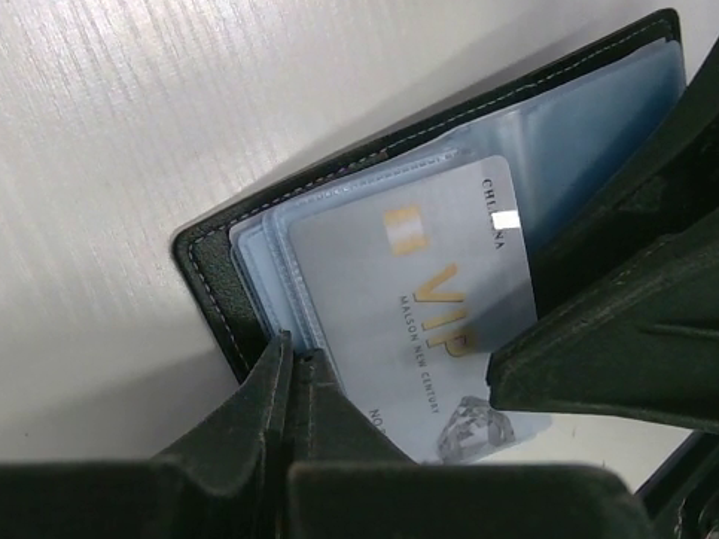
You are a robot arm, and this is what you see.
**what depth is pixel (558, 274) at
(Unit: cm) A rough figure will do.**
15 cm

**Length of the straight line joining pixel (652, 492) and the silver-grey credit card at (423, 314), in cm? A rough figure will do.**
24 cm

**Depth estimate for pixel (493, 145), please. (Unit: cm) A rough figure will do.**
15 cm

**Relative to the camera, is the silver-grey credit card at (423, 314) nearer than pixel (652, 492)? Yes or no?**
yes

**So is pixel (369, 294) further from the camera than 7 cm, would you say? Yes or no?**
yes

